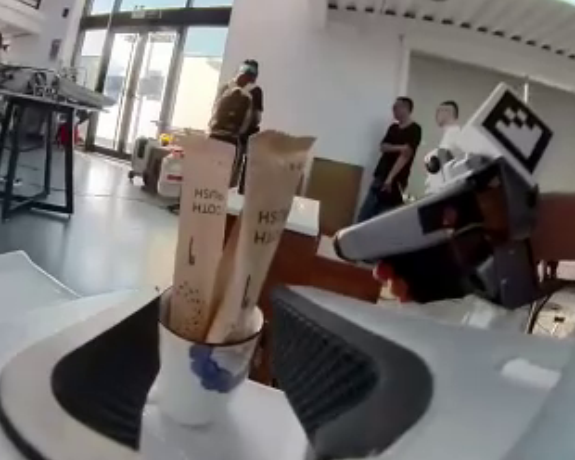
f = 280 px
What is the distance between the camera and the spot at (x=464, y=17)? Around 8.2ft.
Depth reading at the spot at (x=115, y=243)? Around 4.8ft.
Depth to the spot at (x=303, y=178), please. Around 10.9ft.
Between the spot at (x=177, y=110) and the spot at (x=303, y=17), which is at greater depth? The spot at (x=177, y=110).
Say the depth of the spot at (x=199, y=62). Around 11.4ft.
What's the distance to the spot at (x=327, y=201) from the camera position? Around 11.3ft.
